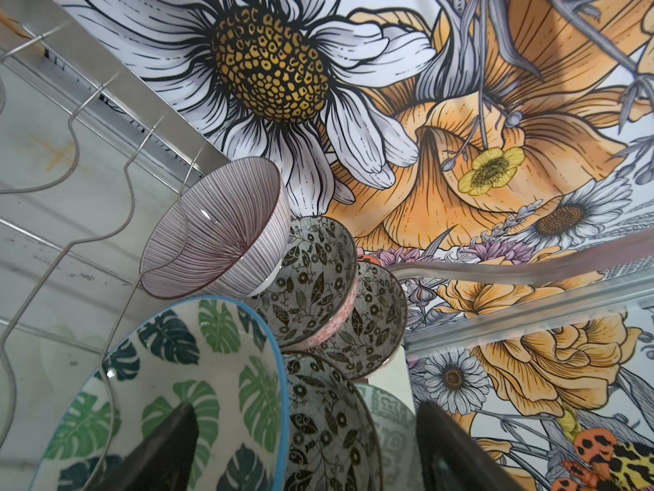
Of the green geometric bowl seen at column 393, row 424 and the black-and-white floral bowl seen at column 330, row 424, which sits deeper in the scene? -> The green geometric bowl
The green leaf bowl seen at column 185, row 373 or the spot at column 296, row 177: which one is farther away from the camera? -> The spot at column 296, row 177
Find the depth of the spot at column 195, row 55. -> 23.6 centimetres
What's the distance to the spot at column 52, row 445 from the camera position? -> 11.2 centimetres
